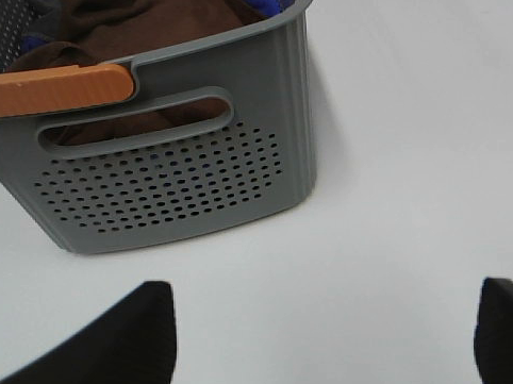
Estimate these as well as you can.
Q1. Figure out the distance from the fingertips to the grey perforated basket @ (179, 174). Answer in centimeters.
A1. 27.6 centimetres

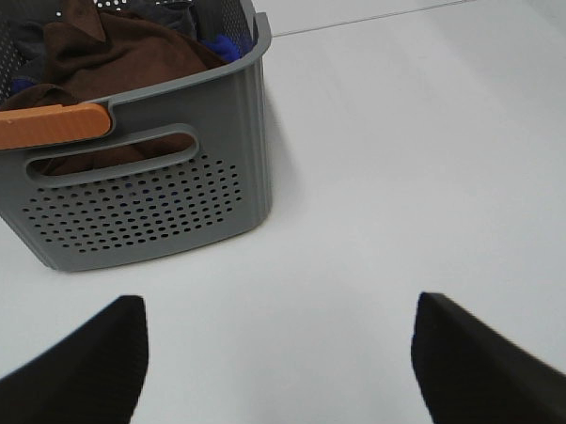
Q2. Figure out the distance from the fingertips to the grey perforated basket @ (139, 196). Answer in centimeters.
A2. 27.3 centimetres

